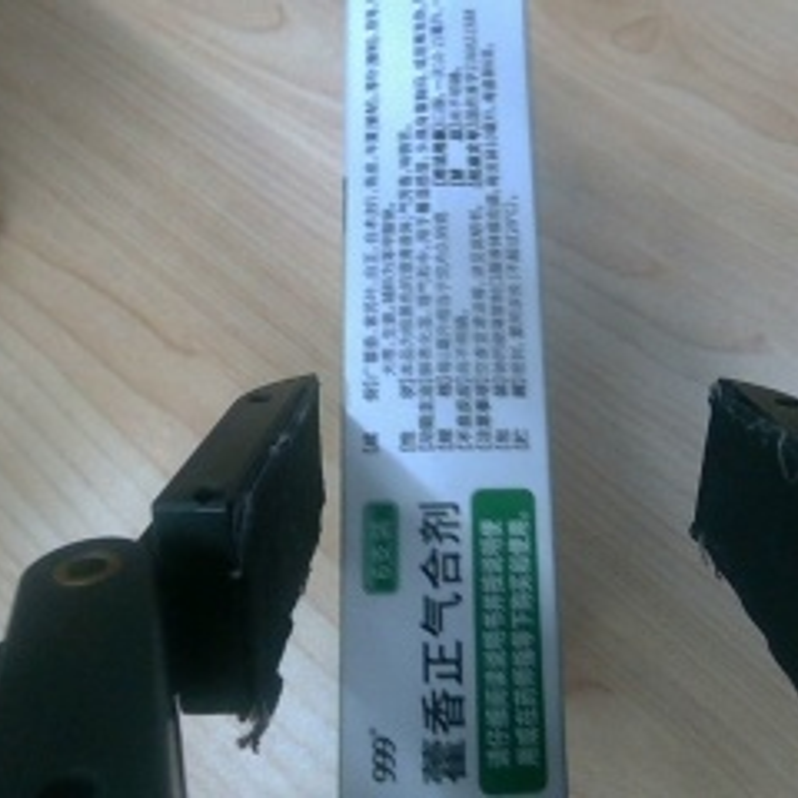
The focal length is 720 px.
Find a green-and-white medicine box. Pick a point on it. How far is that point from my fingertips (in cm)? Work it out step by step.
Where the fingertips would meet: at (497, 453), depth ≈ 11.2 cm
Green-and-white medicine box: at (443, 413), depth ≈ 9.2 cm
Forward = object depth − fingertip depth = 9.2 − 11.2 = -2.0 cm
Right of the fingertips ≈ -0.8 cm
Down from the fingertips ≈ -0.7 cm
Distance = √(forward² + right² + down²) = √((-2.0)² + (-0.8)² + (-0.7)²) = 2.3 cm
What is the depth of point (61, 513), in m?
0.183
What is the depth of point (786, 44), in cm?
20.3
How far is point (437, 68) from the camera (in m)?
0.102
